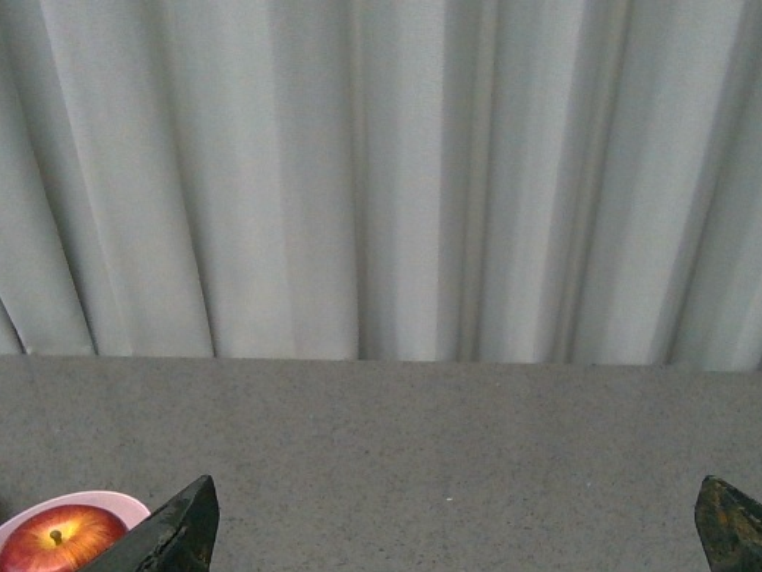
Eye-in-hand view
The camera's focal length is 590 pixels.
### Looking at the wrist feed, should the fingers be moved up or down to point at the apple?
down

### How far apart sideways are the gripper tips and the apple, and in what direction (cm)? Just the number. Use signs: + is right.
-21.8

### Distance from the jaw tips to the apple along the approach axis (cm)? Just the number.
17.5

